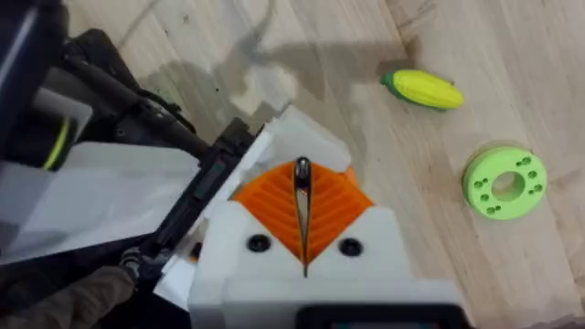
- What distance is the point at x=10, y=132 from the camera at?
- Roughly 3.8 in.
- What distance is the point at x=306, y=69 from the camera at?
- Roughly 14.9 in.
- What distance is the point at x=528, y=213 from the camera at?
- Roughly 16.4 in.
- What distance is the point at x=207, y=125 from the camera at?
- Roughly 15.7 in.
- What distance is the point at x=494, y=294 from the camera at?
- Roughly 17.8 in.
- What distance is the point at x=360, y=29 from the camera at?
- Roughly 14.4 in.
